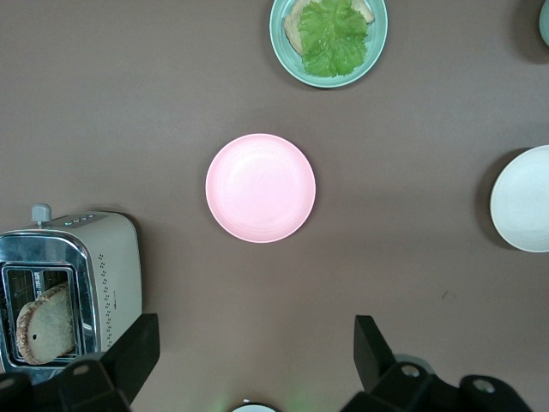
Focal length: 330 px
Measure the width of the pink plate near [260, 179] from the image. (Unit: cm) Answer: 19.8 cm.
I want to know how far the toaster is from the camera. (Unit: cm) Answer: 47.9 cm.
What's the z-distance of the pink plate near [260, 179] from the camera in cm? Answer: 61.8 cm.
